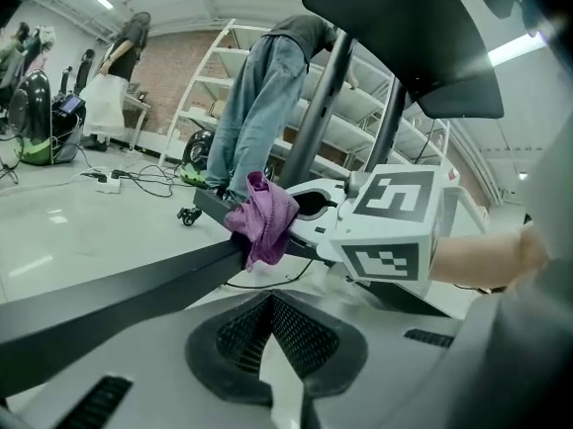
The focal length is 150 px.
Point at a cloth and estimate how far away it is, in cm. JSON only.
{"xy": [263, 216], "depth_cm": 15.4}
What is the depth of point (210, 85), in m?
1.233
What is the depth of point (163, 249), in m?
0.293
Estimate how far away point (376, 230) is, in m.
0.083
